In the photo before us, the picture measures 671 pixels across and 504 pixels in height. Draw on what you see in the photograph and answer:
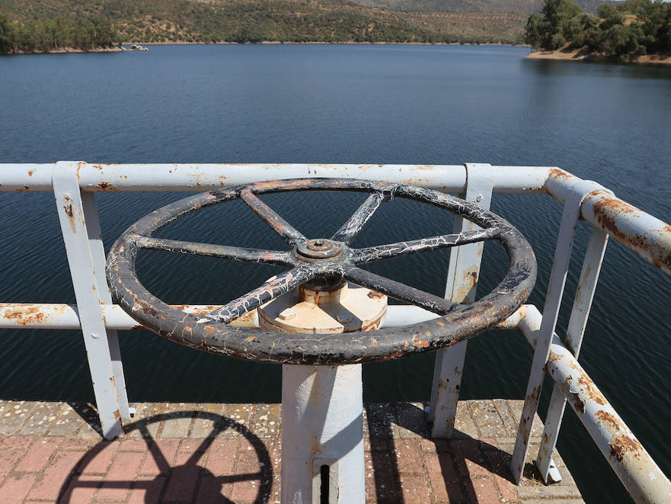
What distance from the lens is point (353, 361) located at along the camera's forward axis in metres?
0.88

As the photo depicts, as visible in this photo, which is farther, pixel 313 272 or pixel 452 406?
pixel 452 406

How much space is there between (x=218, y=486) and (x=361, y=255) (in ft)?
4.80

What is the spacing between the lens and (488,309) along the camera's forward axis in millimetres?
1027

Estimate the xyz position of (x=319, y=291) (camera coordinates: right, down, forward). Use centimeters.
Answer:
(-4, 10, 128)

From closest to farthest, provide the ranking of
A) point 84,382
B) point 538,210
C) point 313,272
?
1. point 313,272
2. point 84,382
3. point 538,210

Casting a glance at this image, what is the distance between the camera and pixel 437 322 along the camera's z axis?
983mm

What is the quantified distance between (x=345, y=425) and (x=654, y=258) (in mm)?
906

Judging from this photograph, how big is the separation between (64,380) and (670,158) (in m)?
18.0

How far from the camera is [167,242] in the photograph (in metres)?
1.42

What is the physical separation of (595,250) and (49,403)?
2705 millimetres

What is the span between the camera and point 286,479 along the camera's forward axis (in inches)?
57.0

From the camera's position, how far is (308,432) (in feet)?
4.44

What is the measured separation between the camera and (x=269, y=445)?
242 centimetres

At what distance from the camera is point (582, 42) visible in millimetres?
59071

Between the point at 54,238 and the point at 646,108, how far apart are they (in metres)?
26.7

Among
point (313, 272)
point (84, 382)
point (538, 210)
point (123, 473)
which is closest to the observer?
point (313, 272)

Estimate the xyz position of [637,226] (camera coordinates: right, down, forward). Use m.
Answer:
(0.82, -0.07, 1.38)

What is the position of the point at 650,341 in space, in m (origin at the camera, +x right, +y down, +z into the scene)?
(4.68, 1.33, 7.55)

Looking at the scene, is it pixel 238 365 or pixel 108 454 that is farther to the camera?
pixel 238 365

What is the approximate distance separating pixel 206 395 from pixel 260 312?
5670mm

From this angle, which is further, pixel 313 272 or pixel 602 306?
pixel 602 306

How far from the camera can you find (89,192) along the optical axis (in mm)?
2009
